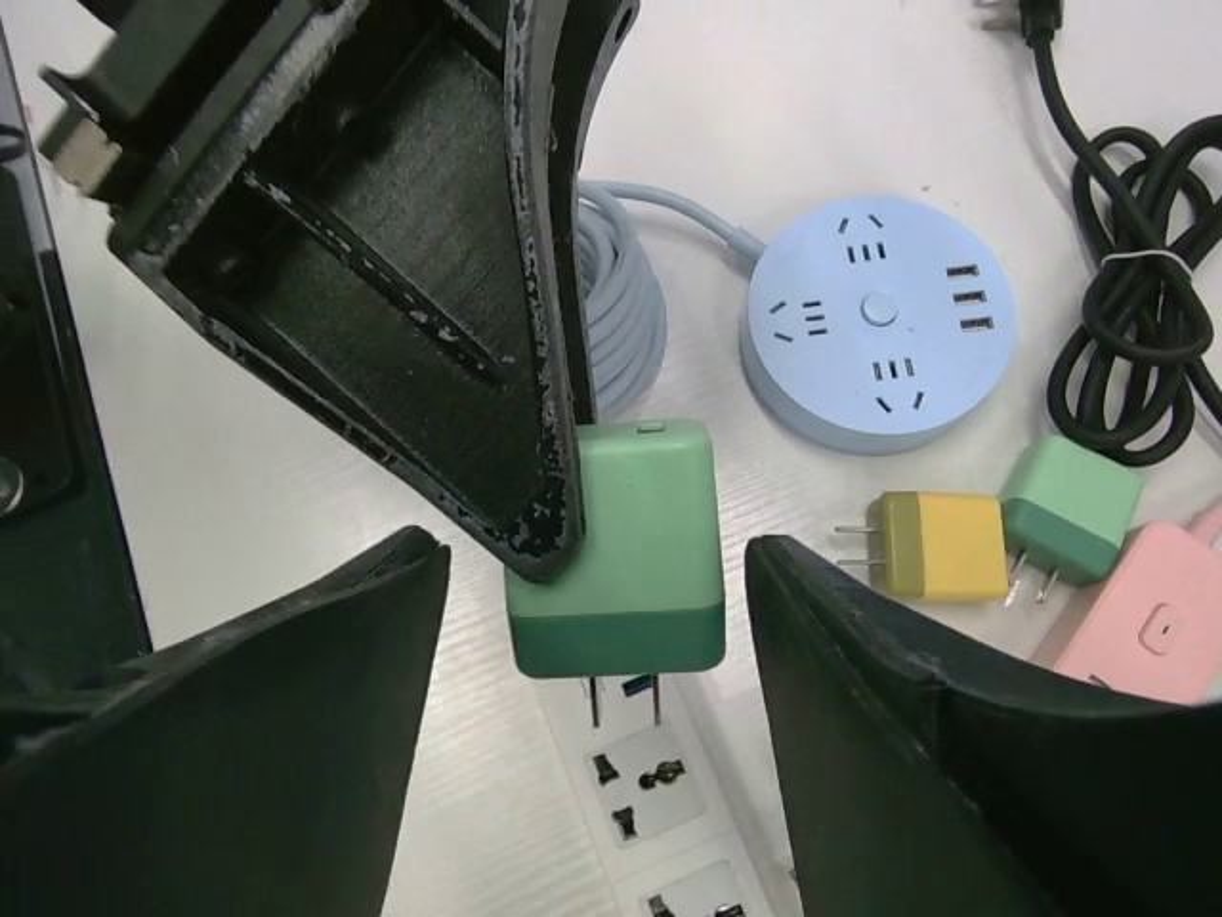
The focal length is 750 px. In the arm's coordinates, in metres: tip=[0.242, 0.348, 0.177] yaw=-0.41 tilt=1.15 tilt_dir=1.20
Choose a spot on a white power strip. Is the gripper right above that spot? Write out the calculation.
White power strip: at (669, 841)
Spot straight below the gripper: (593, 546)
Gap right in the picture ≈ 0.013 m
Gap up in the picture ≈ -0.080 m
Picture right, in the arm's axes = (cos(yaw), sin(yaw)) = (cos(-0.41), sin(-0.41)) = (0.917, -0.399)
Picture up, in the arm's axes = (-sin(yaw), cos(yaw)) = (0.399, 0.917)
Move = gap right * picture right + gap up * picture up = 0.013 * (0.917, -0.399) + (-0.080) * (0.399, 0.917) = (-0.020, -0.079) m
New position = tip + move = (0.242, 0.348) + (-0.020, -0.079) = (0.222, 0.269) m
Length of the move = sqrt((-0.020)^2 + (-0.079)^2) = 0.081 m
Lined up (within 0.02 m)? 0.081 >= 0.02, so no
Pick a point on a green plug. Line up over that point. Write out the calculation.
Green plug: at (634, 606)
Spot straight below the gripper: (593, 546)
Gap right in the picture ≈ 0.009 m
Gap up in the picture ≈ -0.013 m
Picture right, in the arm's axes = (cos(yaw), sin(yaw)) = (cos(-0.41), sin(-0.41)) = (0.917, -0.399)
Picture up, in the arm's axes = (-sin(yaw), cos(yaw)) = (0.399, 0.917)
Move = gap right * picture right + gap up * picture up = 0.009 * (0.917, -0.399) + (-0.013) * (0.399, 0.917) = (0.003, -0.016) m
New position = tip + move = (0.242, 0.348) + (0.003, -0.016) = (0.245, 0.332) m
Length of the move = sqrt(0.003^2 + (-0.016)^2) = 0.016 m
Lined up already (within 0.02 m)? 0.016 < 0.02, so yes
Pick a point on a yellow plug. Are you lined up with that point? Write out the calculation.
Yellow plug: at (936, 543)
Spot straight below the gripper: (593, 546)
Gap right in the picture ≈ 0.116 m
Gap up in the picture ≈ 0.022 m
Picture right, in the arm's axes = (cos(yaw), sin(yaw)) = (cos(-0.41), sin(-0.41)) = (0.917, -0.399)
Picture up, in the arm's axes = (-sin(yaw), cos(yaw)) = (0.399, 0.917)
Move = gap right * picture right + gap up * picture up = 0.116 * (0.917, -0.399) + 0.022 * (0.399, 0.917) = (0.115, -0.026) m
New position = tip + move = (0.242, 0.348) + (0.115, -0.026) = (0.357, 0.322) m
Length of the move = sqrt(0.115^2 + (-0.026)^2) = 0.118 m
Lined up (within 0.02 m)? 0.118 >= 0.02, so no
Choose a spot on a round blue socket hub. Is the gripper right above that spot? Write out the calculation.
Round blue socket hub: at (881, 329)
Spot straight below the gripper: (593, 546)
Gap right in the picture ≈ 0.103 m
Gap up in the picture ≈ 0.109 m
Picture right, in the arm's axes = (cos(yaw), sin(yaw)) = (cos(-0.41), sin(-0.41)) = (0.917, -0.399)
Picture up, in the arm's axes = (-sin(yaw), cos(yaw)) = (0.399, 0.917)
Move = gap right * picture right + gap up * picture up = 0.103 * (0.917, -0.399) + 0.109 * (0.399, 0.917) = (0.138, 0.059) m
New position = tip + move = (0.242, 0.348) + (0.138, 0.059) = (0.380, 0.407) m
Length of the move = sqrt(0.138^2 + 0.059^2) = 0.150 m
Lined up (within 0.02 m)? 0.150 >= 0.02, so no
